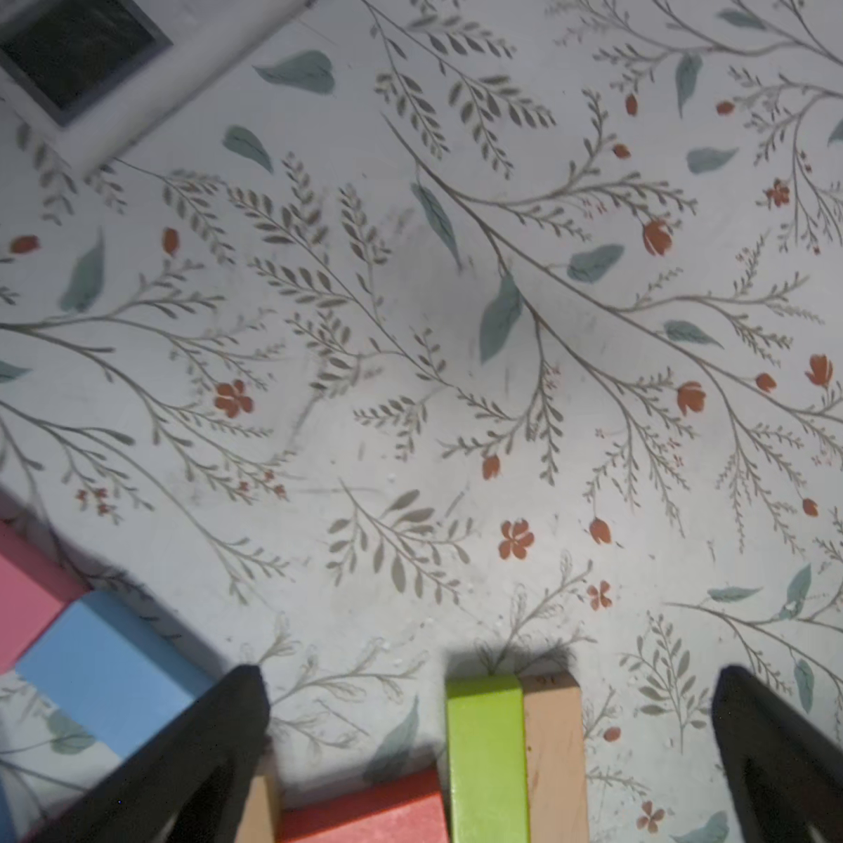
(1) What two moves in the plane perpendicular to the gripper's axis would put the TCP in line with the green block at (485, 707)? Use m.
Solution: left by 0.001, down by 0.088
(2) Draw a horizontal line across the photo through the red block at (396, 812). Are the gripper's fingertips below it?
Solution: No.
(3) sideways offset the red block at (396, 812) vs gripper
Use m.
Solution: left by 0.034
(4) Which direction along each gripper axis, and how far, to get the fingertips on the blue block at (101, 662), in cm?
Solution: left by 13.2, down by 5.4, forward by 4.7
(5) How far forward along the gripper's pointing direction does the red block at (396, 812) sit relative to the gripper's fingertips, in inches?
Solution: 1.3
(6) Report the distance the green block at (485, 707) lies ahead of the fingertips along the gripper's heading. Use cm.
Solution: 5.5
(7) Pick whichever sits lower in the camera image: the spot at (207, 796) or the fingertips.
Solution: The spot at (207, 796).
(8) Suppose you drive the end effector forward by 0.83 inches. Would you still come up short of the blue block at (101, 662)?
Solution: Yes.
